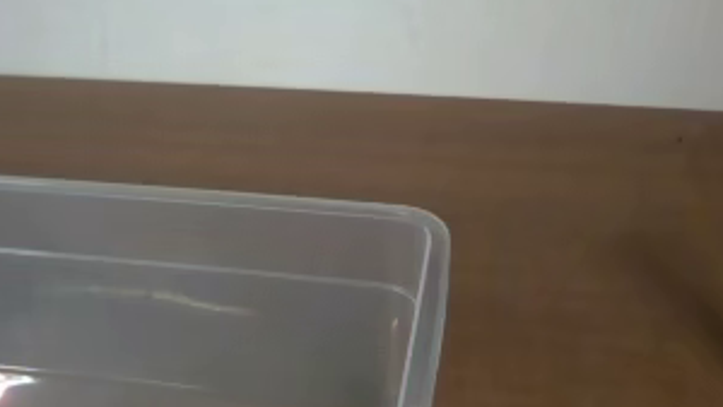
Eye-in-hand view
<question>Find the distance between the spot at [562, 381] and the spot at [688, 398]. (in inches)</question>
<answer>approximately 2.1 in</answer>
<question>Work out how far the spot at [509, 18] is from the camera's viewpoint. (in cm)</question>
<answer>approximately 59.2 cm</answer>
